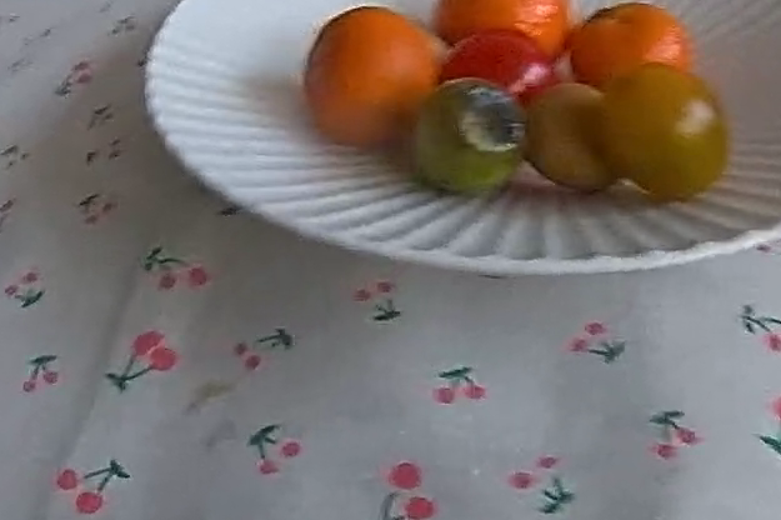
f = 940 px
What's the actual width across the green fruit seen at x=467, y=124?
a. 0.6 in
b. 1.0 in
b. 1.0 in
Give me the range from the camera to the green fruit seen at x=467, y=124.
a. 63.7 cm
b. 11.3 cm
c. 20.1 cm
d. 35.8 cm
c. 20.1 cm
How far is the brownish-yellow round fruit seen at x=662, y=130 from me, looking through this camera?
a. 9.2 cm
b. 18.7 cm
b. 18.7 cm
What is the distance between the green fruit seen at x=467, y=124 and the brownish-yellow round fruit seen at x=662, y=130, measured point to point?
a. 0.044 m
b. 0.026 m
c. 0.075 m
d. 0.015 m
a. 0.044 m
